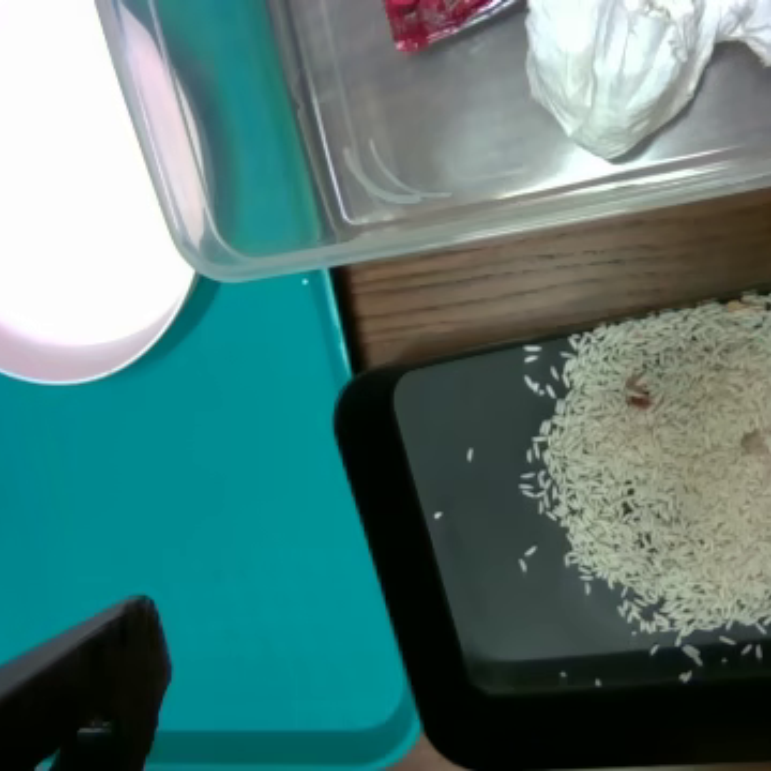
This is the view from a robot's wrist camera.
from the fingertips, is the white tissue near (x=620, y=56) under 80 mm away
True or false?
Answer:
false
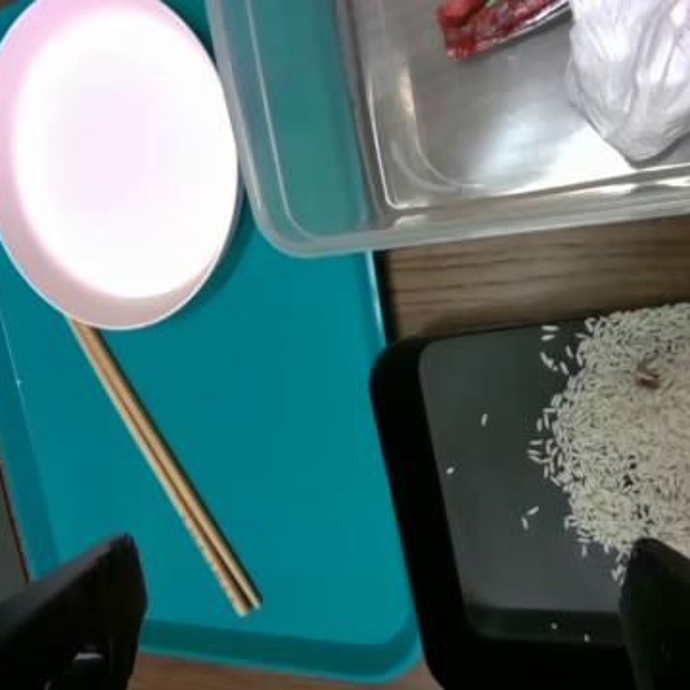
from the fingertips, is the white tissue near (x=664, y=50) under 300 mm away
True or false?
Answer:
true
